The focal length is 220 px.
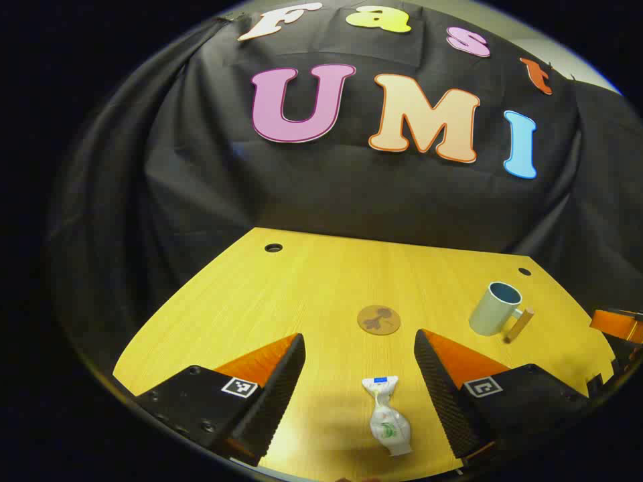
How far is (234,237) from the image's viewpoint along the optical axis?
69.2cm

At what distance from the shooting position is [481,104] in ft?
1.25

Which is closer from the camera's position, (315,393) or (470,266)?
(315,393)

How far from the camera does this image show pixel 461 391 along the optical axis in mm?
52

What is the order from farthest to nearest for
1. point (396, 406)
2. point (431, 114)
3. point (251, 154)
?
point (251, 154) → point (431, 114) → point (396, 406)

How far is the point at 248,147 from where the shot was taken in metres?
0.57

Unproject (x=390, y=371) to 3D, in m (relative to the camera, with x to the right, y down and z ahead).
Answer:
(0.090, 0.217, 0.246)

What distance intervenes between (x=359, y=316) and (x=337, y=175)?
43.4cm

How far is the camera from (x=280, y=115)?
1.683 ft

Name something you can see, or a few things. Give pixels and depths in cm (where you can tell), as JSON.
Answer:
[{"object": "round brown coaster", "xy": [378, 320], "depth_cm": 34.8}, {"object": "yellow wooden desk", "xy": [334, 281], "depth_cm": 46.9}, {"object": "toothpaste tube", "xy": [386, 414]}, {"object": "pale blue-green cup", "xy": [494, 308], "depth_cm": 25.6}]

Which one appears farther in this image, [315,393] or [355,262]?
[355,262]

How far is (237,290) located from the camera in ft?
1.38

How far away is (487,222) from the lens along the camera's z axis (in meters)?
0.55

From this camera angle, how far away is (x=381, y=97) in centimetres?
46.5

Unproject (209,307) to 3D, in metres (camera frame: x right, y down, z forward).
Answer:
(-0.225, 0.142, 0.364)

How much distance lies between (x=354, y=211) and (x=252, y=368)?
1.920 ft

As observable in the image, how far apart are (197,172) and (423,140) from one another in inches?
27.85

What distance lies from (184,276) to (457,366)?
3.117 ft
